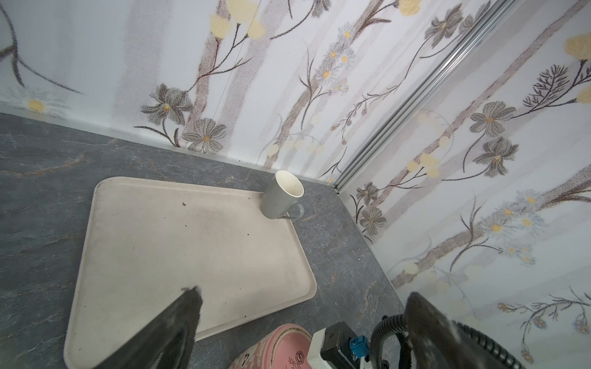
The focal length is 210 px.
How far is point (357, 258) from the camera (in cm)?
65.0
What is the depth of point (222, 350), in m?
0.30
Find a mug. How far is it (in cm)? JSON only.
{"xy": [274, 205], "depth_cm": 49.2}
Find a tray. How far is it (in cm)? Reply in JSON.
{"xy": [173, 236], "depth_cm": 35.7}
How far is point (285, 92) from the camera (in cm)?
56.3
